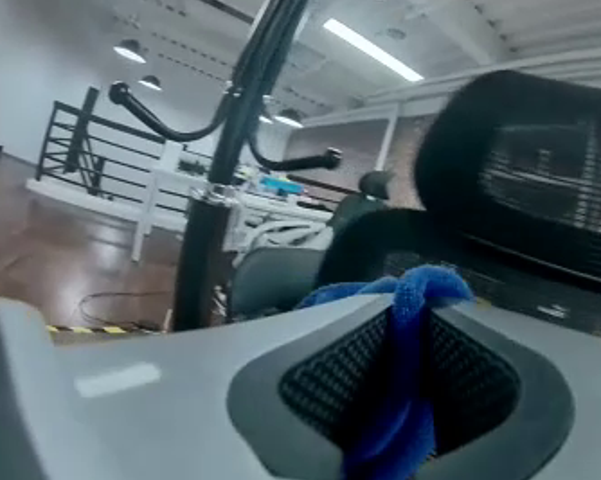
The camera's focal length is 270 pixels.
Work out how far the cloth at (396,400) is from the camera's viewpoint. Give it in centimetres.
10.8
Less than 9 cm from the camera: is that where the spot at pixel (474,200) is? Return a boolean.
False
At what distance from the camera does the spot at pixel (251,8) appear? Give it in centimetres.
271.8
